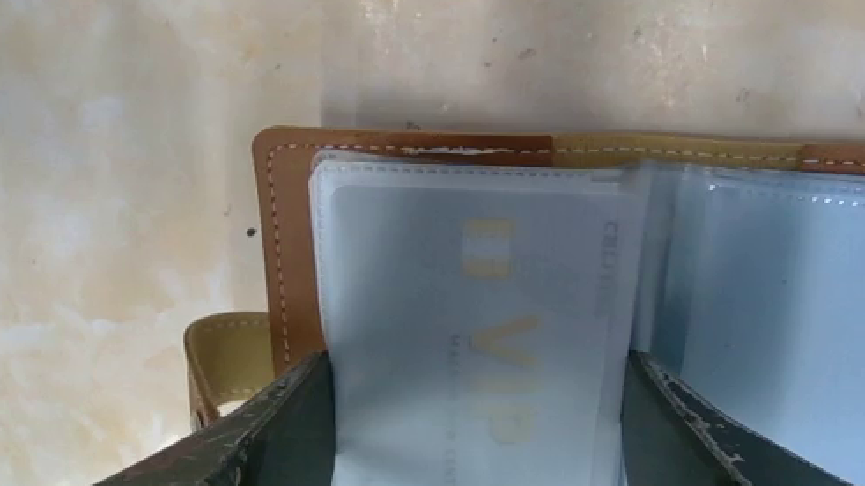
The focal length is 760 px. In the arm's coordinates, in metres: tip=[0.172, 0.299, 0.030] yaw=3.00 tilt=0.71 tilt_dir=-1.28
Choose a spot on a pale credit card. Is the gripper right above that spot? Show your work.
Pale credit card: pixel (473, 257)
Spot straight below the gripper: (482, 369)
Error right in the image ≈ 0.003 m
Error up in the image ≈ 0.025 m
Image right, in the arm's axes = (cos(yaw), sin(yaw)) = (cos(3.00), sin(3.00)) = (-0.990, 0.141)
Image up, in the arm's axes = (-sin(yaw), cos(yaw)) = (-0.141, -0.990)
Move = error right * image right + error up * image up = 0.003 * (-0.990, 0.141) + 0.025 * (-0.141, -0.990) = (-0.006, -0.024) m
New position = tip + move = (0.172, 0.299) + (-0.006, -0.024) = (0.166, 0.275) m
Length of the move = sqrt((-0.006)^2 + (-0.024)^2) = 0.025 m
Lined up (within 0.02 m)? 0.025 >= 0.02, so no
